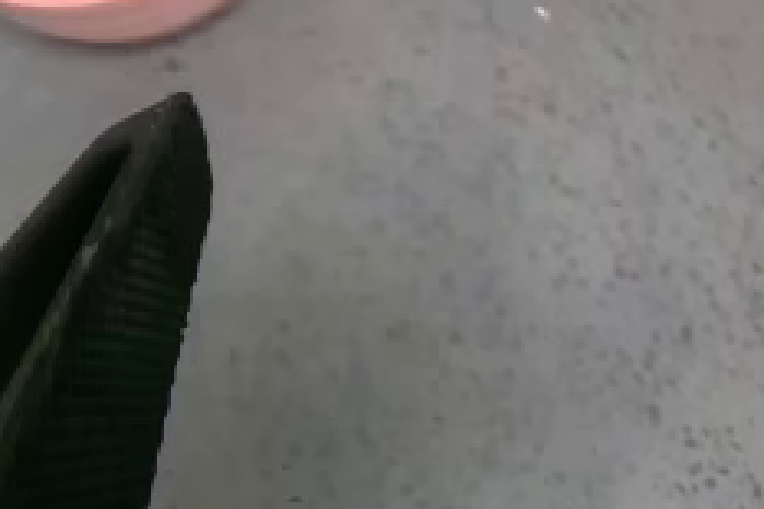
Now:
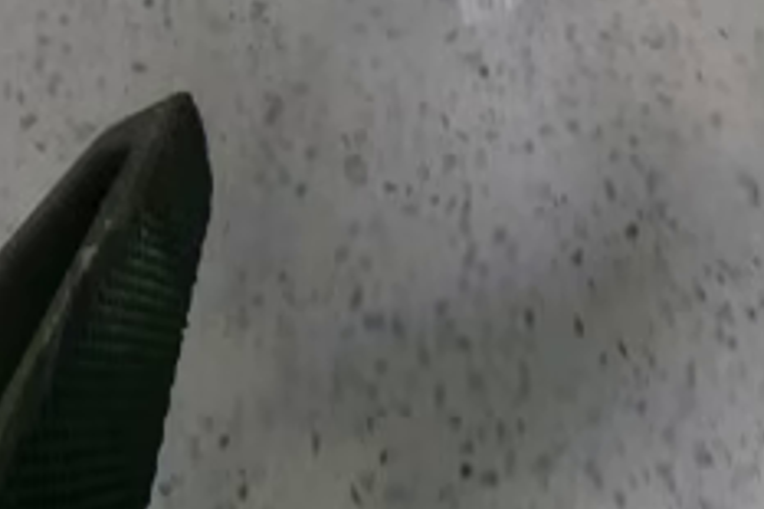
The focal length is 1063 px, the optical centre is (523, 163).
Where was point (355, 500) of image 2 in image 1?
[555, 288]
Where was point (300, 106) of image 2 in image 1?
[516, 75]
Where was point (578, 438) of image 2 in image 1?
[682, 257]
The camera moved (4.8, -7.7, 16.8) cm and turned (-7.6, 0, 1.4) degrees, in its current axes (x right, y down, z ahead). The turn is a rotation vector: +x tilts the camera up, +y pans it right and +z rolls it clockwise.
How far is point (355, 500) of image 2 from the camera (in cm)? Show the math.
Match in image 1: (555, 288)
Lens distortion: small
Corrected for the turn = (555, 288) rotated by (7.6, 0, -1.4) degrees = (556, 146)
Parallax in y = 146 − 500 = -354 px
Pixels from centre = 146 − 163 = -17 px
Depth = (focal length × move down − pixels from centre × move ahead) ÷ parallax = (1063 × (-7.7) − (-17) × 16.8) ÷ (-354) = (-8185.1 − (-285.6)) ÷ (-354) = -7899.5 ÷ (-354) = 22.3 cm
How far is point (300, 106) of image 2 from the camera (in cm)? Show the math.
Match in image 1: (516, 75)
Lens distortion: small
Corrected for the turn = (516, 75) rotated by (7.6, 0, -1.4) degrees = (512, -69)
Parallax in x = 512 − 300 = 212 px
Pixels from centre = 512 − 523 = -11 px
Depth = (focal length × move right − pixels from centre × move ahead) ÷ parallax = (1063 × 4.8 − (-11) × 16.8) ÷ 212 = (5102.4 − (-184.8)) ÷ 212 = 5287.2 ÷ 212 = 24.9 cm
